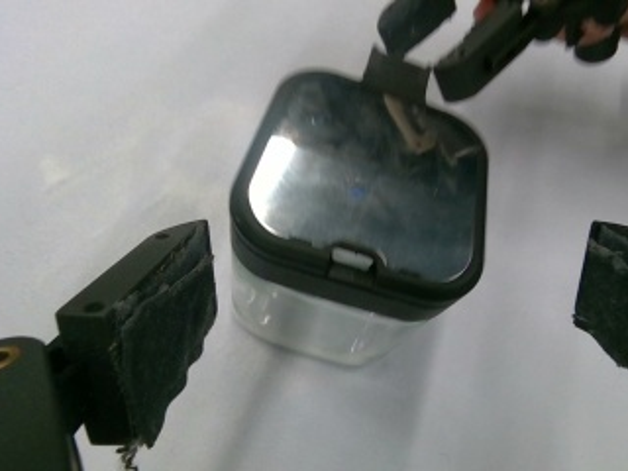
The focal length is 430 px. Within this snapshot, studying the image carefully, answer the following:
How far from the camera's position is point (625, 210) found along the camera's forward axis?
259mm

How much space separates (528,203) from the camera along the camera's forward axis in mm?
248

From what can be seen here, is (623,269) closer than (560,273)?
Yes

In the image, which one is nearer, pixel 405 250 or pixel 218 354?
pixel 405 250

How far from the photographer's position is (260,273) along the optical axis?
0.122 metres

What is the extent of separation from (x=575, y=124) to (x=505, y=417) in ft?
0.728

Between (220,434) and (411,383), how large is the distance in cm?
8.1

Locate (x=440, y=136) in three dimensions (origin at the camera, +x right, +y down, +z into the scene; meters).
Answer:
(0.042, -0.033, 0.138)

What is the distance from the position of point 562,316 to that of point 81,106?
27.4 cm

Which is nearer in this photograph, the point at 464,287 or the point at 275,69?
the point at 464,287

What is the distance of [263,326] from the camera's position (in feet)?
0.553

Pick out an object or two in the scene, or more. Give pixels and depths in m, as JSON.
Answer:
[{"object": "container", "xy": [360, 207], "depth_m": 0.121}]

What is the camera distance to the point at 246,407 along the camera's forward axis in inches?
6.74

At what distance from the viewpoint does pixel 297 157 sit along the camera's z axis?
0.127m

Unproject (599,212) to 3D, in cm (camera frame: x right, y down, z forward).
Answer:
(18.2, -1.4, 25.4)

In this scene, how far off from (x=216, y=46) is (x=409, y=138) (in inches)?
7.21

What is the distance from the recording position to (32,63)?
0.240 meters

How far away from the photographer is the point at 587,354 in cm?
20.5
